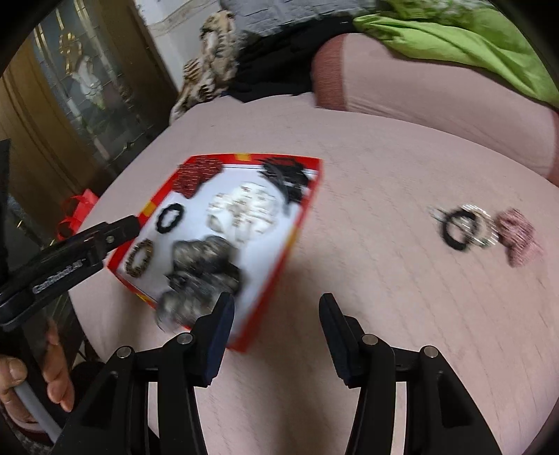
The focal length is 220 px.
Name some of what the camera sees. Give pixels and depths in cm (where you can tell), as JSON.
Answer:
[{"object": "loose hair ties", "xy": [461, 227]}, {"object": "red tray", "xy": [269, 248], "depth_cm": 24.2}]

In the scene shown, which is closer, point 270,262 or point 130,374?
point 130,374

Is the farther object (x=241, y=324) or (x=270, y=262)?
(x=270, y=262)

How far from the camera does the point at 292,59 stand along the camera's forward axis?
43.5cm

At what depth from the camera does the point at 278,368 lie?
0.170 metres

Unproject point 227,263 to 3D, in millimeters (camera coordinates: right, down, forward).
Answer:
(-45, 20, 199)

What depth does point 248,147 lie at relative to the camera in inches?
15.75

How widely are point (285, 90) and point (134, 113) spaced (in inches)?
31.73

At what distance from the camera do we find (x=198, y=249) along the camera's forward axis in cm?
20.4

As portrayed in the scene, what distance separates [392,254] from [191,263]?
0.691 ft

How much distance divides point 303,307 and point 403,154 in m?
0.294

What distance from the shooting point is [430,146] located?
29.2cm

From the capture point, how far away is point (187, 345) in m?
0.069

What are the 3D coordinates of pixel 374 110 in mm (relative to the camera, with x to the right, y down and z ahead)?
(236, -315, 408)

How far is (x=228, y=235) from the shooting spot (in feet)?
0.718

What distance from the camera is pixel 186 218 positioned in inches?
12.06

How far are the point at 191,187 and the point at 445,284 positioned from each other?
1.217ft

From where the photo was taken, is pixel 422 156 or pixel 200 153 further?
pixel 200 153
